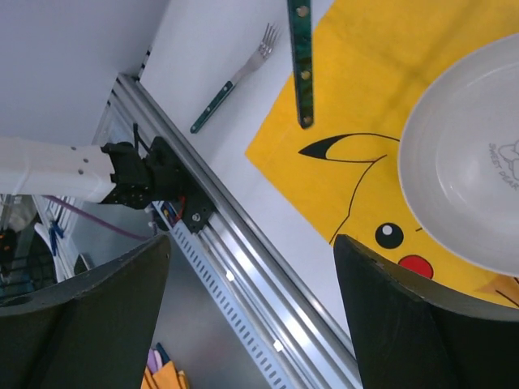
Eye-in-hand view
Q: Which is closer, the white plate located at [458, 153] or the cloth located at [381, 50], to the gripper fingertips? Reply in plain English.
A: The jaws are nearer to one of the white plate and the cloth located at [381, 50], namely the white plate.
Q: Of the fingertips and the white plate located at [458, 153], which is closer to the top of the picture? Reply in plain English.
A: The white plate located at [458, 153] is closer to the top edge than the fingertips.
